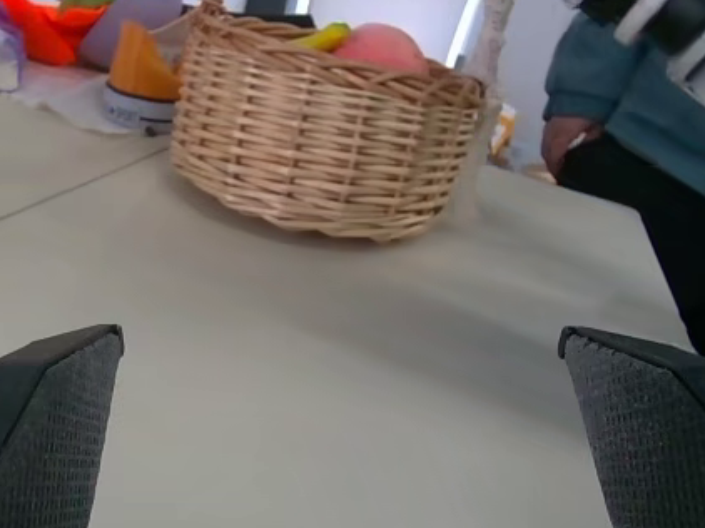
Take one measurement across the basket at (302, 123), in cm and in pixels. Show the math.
Physical size ≈ 18.5 cm
Edge pixels: (182, 77), (454, 183)
Apparent size = √((454 − 182)² + (183 − 77)²) = 292 px
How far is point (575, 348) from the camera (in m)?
0.100
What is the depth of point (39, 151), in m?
0.448
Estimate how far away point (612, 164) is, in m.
0.876
